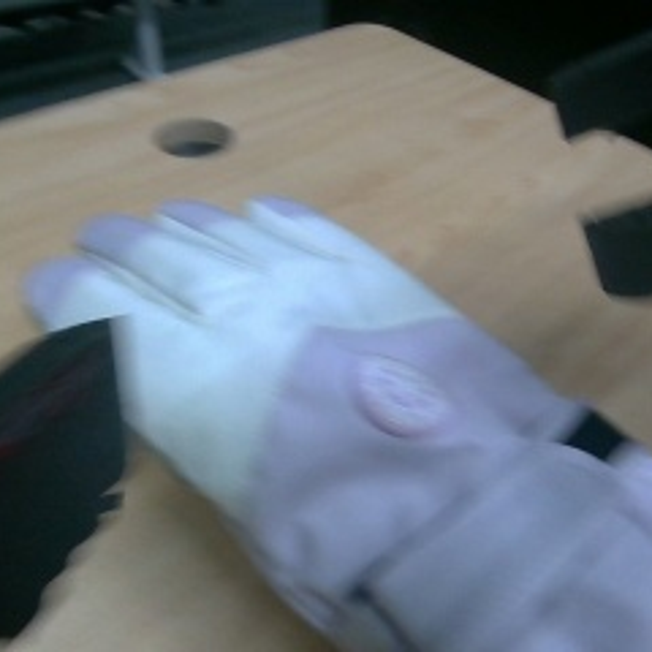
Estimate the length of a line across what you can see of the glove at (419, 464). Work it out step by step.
Actual size: about 9.9 cm
Endpoints: (309, 618), (503, 349)
Size in pixels = sqrt((503 - 309)^2 + (618 - 349)^2) = 332 px
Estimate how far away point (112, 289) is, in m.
0.19
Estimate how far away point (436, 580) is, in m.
0.13
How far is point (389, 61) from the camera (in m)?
0.49
